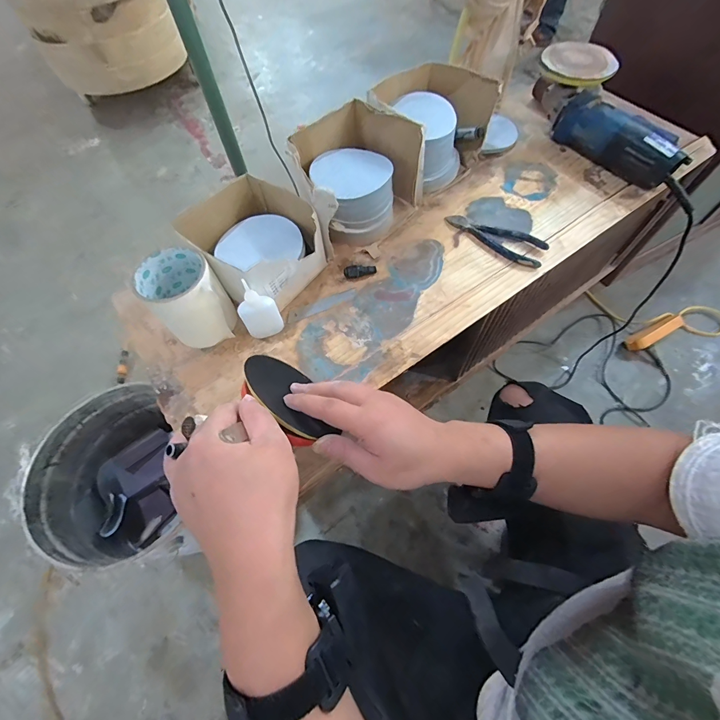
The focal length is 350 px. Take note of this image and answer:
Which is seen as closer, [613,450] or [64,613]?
[613,450]

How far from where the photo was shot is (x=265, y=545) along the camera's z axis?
0.703 feet

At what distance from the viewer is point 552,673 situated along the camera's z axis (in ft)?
0.997

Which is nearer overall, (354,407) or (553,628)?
(354,407)

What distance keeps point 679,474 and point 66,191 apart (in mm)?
1992

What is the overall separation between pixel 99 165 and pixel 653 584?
2.037 meters

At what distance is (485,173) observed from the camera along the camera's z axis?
60.8cm

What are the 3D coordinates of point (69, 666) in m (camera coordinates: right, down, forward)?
(-0.586, 0.619, 0.700)

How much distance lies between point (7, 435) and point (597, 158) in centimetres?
152.9

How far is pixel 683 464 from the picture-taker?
0.961ft

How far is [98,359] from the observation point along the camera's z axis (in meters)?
1.047

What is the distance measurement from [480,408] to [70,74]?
2056mm

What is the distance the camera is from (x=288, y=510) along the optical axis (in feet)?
0.762

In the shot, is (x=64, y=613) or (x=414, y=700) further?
(x=64, y=613)

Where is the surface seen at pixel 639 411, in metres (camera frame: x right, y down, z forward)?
(0.743, 0.138, 0.925)

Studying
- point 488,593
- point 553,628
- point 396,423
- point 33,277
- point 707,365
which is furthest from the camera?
point 33,277

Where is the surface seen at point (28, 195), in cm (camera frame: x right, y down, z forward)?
(-134.1, -66.6, 140.5)

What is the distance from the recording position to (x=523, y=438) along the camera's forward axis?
1.063ft

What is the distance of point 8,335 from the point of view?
1.086 meters

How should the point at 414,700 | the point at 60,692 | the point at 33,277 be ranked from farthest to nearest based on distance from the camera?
1. the point at 33,277
2. the point at 60,692
3. the point at 414,700

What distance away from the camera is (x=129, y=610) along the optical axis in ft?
2.426

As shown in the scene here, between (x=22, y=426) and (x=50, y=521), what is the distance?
0.594 meters

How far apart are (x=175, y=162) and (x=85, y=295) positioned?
0.900 metres
